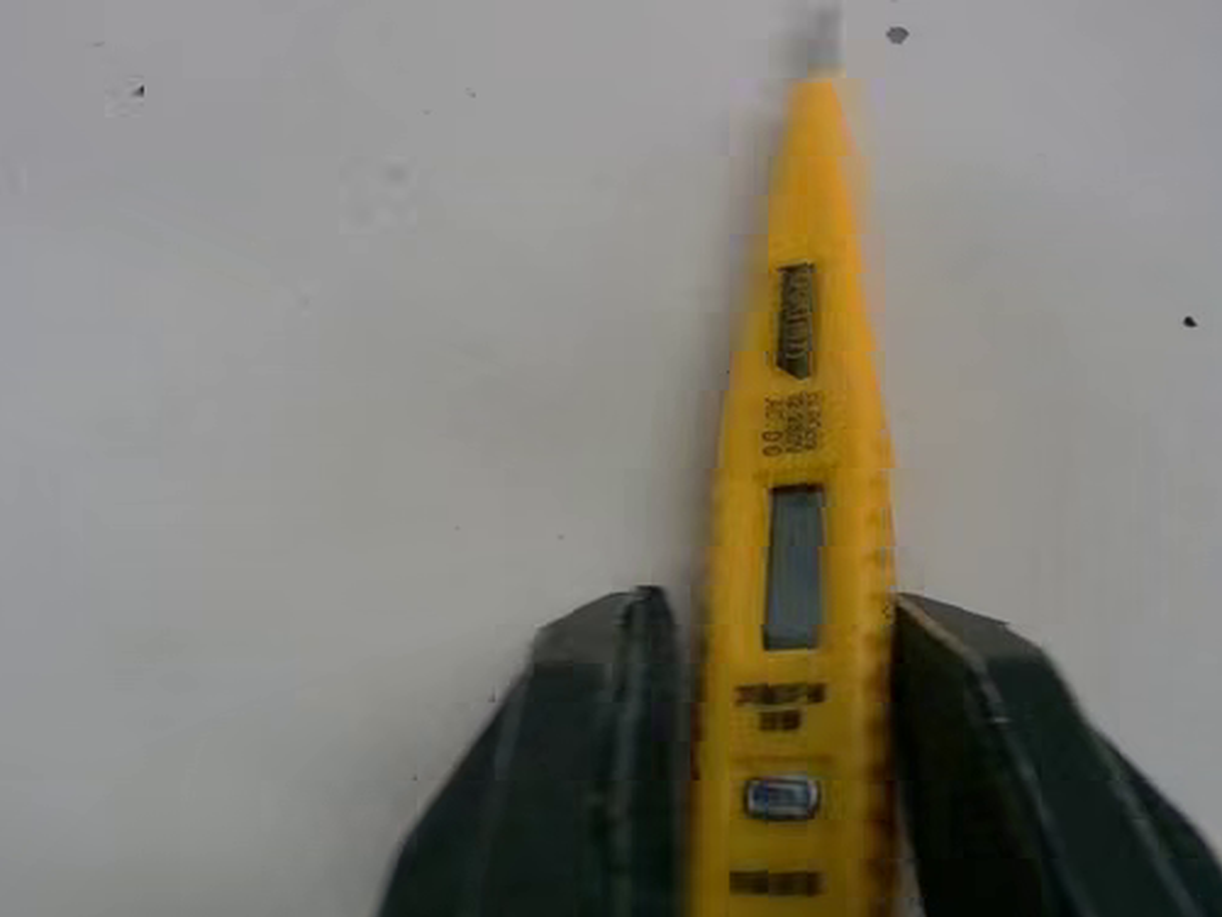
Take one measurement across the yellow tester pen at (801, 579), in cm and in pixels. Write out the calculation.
Actual span ≈ 1.8 cm
Endpoints: (709, 577), (890, 582)
Span in the image = √((890 - 709)² + (582 - 577)²) = 181 px
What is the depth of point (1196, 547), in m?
0.109
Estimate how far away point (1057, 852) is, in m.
0.060
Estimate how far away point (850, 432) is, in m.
0.100
